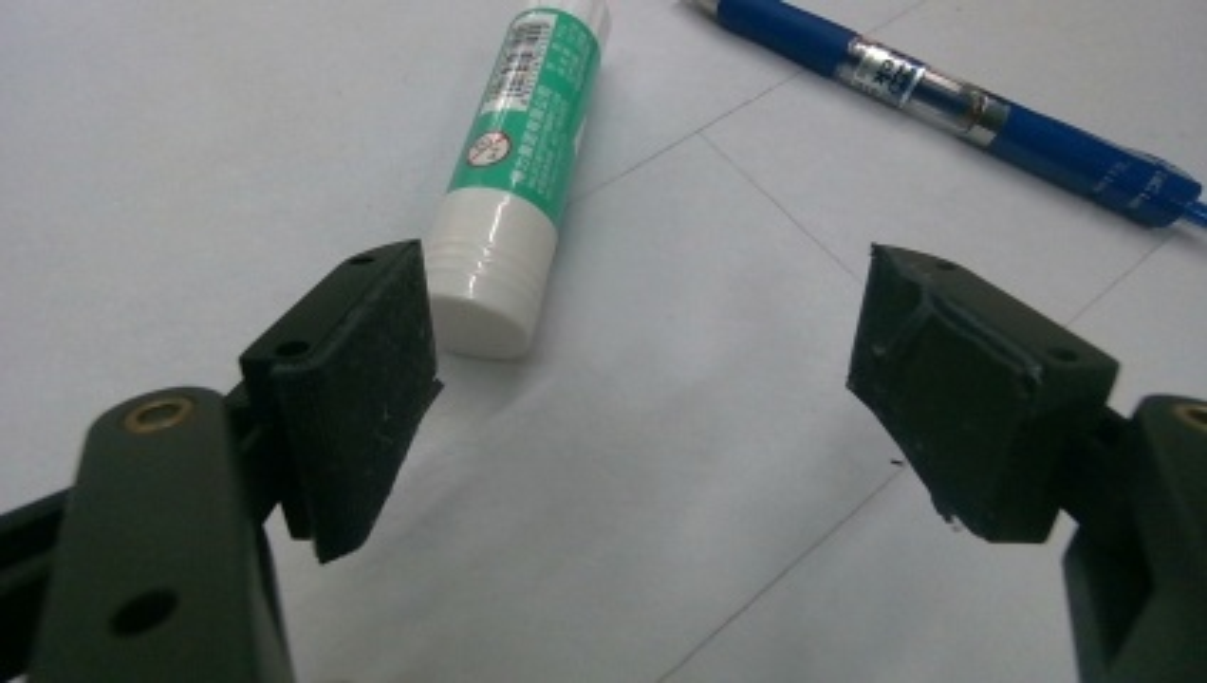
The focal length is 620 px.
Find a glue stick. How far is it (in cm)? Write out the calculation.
Position in the image: (491, 240)
Opposite edges: (459, 159), (567, 186)
Size in pixels = √((567 - 459)² + (186 - 159)²) = 111 px
Actual size ≈ 2.3 cm
Distance = focal length · actual size / size in pixels = 620 · 2.3 / 111 = 12.8 cm
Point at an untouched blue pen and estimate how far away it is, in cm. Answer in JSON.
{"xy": [1125, 177], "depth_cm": 14.2}
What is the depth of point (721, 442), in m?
0.124
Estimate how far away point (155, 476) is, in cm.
6.0
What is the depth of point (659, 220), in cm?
14.9
